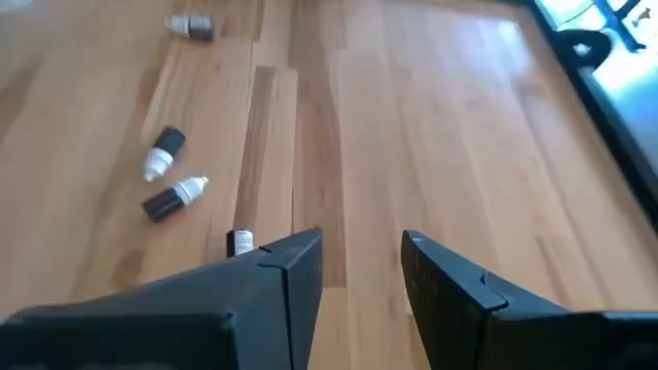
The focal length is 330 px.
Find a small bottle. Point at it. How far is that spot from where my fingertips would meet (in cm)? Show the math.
Where the fingertips would meet: pixel (368, 242), depth ≈ 10.9 cm
Small bottle: pixel (179, 195), depth ≈ 24.7 cm
Forward = object depth - fingertip depth = 24.7 - 10.9 = 13.8 cm
Right of the fingertips ≈ -12.7 cm
Down from the fingertips ≈ -1.1 cm
Straight-line distance = √(forward² + right² + down²) = √(13.8² + (-12.7)² + (-1.1)²) = 18.8 cm
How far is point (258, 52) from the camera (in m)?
0.367
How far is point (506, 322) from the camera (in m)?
0.053
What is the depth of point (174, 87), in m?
0.318
